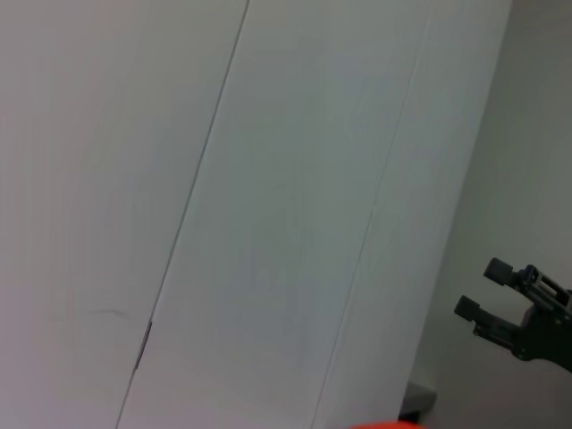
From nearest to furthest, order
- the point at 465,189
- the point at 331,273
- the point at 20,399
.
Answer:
the point at 20,399
the point at 331,273
the point at 465,189

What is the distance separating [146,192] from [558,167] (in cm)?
82.4

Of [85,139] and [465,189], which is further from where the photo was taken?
[465,189]

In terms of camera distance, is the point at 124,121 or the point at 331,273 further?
the point at 331,273

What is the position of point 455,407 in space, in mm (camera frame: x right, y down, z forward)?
(333, 362, 1045)

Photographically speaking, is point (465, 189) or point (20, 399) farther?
point (465, 189)

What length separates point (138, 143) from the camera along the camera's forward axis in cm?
45.5

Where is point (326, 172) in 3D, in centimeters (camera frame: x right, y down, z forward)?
(5.7, -5.4, 66.6)

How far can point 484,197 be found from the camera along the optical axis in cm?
107.2

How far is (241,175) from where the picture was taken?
0.555m

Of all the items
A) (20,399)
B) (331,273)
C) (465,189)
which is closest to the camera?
(20,399)

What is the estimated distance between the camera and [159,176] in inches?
18.77

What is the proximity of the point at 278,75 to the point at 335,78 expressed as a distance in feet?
0.334

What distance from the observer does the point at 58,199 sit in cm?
40.9

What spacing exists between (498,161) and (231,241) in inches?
27.81

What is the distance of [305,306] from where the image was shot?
26.60 inches

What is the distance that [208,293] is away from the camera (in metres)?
0.545

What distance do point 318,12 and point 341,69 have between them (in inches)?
2.98

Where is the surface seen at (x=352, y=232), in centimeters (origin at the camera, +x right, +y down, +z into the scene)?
(9.8, 2.2, 73.2)

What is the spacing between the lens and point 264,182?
0.583 m

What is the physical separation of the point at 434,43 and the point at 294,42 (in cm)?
32.6

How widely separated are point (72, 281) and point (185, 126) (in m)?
0.165

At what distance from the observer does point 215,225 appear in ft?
1.767
